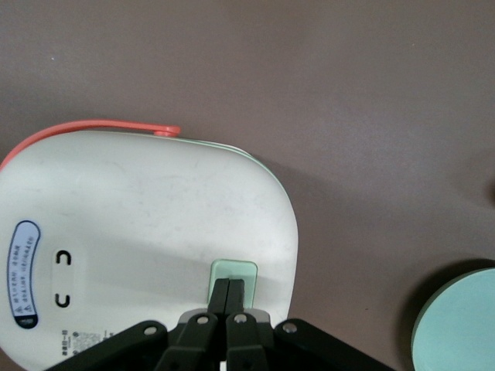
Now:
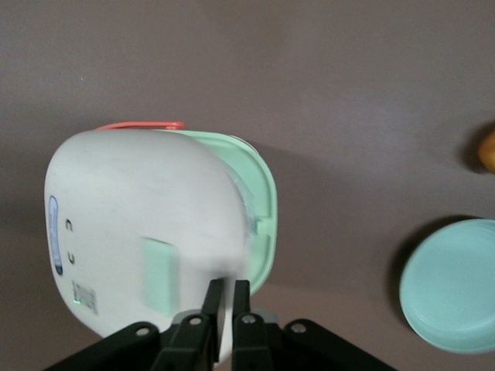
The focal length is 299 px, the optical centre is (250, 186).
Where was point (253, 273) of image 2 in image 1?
hidden
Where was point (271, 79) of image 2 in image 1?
[286, 84]
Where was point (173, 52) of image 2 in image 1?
[171, 39]
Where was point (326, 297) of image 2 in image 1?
hidden
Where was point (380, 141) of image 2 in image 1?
[404, 168]
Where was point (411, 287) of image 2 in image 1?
[424, 338]
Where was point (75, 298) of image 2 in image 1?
moved
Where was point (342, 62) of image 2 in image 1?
[370, 72]
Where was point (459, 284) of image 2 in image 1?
[478, 339]
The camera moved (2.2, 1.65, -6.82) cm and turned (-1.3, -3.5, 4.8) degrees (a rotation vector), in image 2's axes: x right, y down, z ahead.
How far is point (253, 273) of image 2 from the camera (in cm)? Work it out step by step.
Same point in image 1: hidden, so can't triangulate
Depth ~ 26.8 cm
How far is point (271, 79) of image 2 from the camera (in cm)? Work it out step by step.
Same point in image 1: (286, 84)
Lens distortion: small
Corrected for the turn = (286, 84) rotated by (1.3, 3.5, -4.8) degrees = (296, 72)
Disparity in x = 296 - 271 = 25 px
Pixels from centre = 296 - 250 = 46 px
Depth = (focal length * move right - pixels from centre * move ahead) / disparity = (299 * 2.2 - 46 * (-6.82)) / 25 = (657.8 - (-313.72)) / 25 = 971.52 / 25 = 38.9 cm
